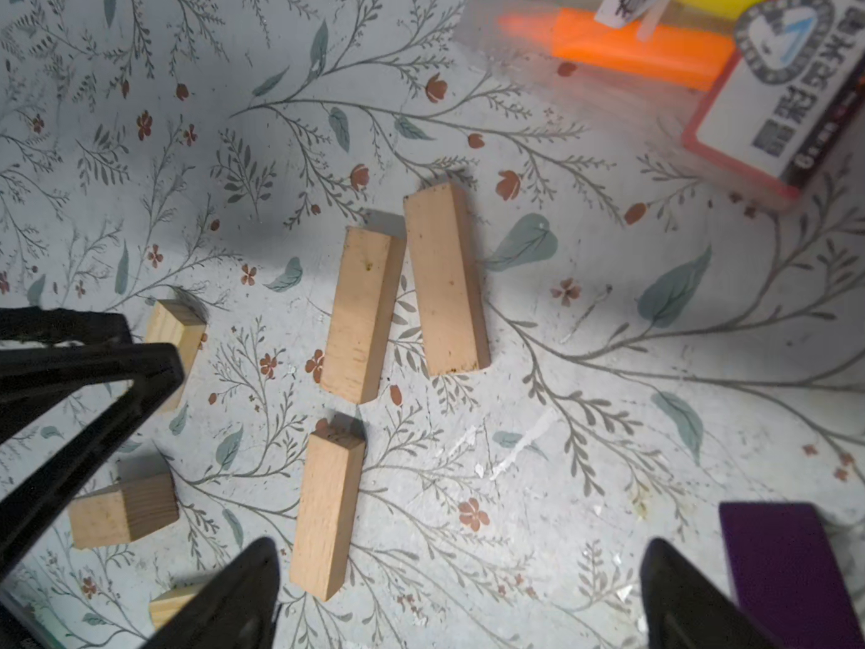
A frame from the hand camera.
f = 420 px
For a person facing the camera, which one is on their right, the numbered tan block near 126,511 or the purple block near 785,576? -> the numbered tan block
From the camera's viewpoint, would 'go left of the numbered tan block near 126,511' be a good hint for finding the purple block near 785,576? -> no
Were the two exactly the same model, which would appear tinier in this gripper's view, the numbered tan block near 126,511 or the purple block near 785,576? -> the numbered tan block
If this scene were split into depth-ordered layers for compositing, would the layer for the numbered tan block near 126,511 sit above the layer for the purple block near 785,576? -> no
